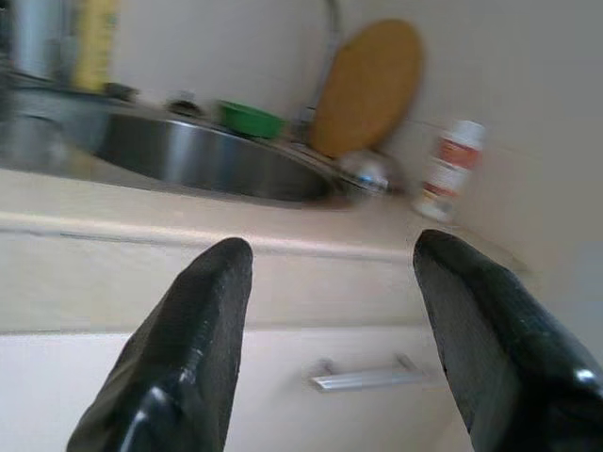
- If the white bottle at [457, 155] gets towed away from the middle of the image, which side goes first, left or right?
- right
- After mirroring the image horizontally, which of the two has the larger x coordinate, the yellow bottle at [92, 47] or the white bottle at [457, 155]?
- the yellow bottle
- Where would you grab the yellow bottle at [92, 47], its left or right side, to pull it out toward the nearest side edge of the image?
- left
